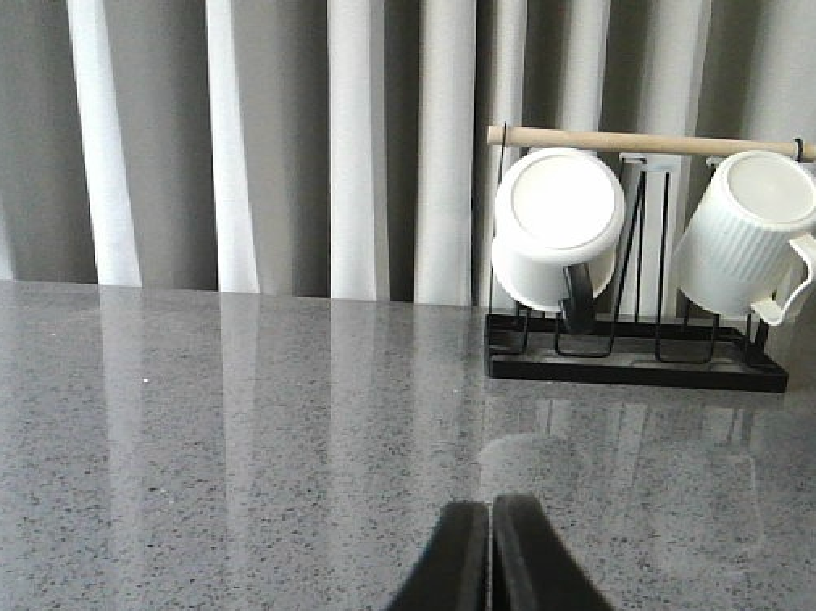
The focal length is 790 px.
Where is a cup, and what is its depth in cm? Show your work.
Pixel: (758, 210)
Opposite edges: (724, 315), (800, 166)
Span in pixels = √((800 - 724)² + (315 - 166)²) = 167 px
Physical span ≈ 11.7 cm
Distance = focal length · physical span / span in pixels = 790 · 11.7 / 167 = 55.3 cm
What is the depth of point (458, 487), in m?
0.412
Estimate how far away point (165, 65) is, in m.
0.714
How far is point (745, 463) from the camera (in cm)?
46.9
